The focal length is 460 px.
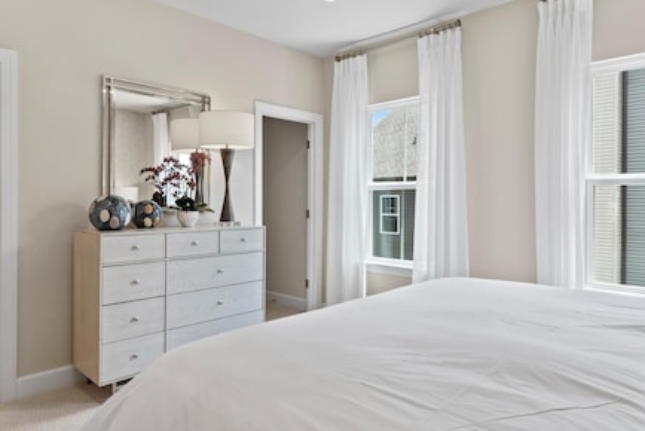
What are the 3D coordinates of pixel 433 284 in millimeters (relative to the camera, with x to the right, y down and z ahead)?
(573, 358, 2363)

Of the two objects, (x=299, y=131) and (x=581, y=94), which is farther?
(x=299, y=131)

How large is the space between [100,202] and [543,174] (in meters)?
2.92

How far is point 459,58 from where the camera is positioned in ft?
11.8

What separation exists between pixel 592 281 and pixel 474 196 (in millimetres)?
1006

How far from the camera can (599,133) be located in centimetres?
316

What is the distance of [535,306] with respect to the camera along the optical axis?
6.15 ft

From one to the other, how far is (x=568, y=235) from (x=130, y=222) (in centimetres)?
292

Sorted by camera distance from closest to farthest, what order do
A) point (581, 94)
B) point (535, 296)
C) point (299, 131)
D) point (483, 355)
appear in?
point (483, 355) → point (535, 296) → point (581, 94) → point (299, 131)

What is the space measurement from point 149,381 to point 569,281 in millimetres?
2740

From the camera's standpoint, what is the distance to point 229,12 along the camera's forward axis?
142 inches

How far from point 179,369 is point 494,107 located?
309 centimetres

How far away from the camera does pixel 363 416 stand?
2.95 ft

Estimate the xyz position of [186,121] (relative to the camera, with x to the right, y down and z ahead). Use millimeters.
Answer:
(-1041, -722, 3483)

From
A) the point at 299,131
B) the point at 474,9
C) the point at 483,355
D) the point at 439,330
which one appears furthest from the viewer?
the point at 299,131

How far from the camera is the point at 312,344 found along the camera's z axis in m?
1.34

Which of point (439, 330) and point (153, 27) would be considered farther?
point (153, 27)

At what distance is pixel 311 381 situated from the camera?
1.06 m

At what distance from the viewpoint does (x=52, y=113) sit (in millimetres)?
2925

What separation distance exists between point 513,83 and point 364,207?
1660mm

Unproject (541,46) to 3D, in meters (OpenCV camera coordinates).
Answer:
(1.50, -1.15, 3.12)

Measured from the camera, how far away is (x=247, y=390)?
1041 millimetres
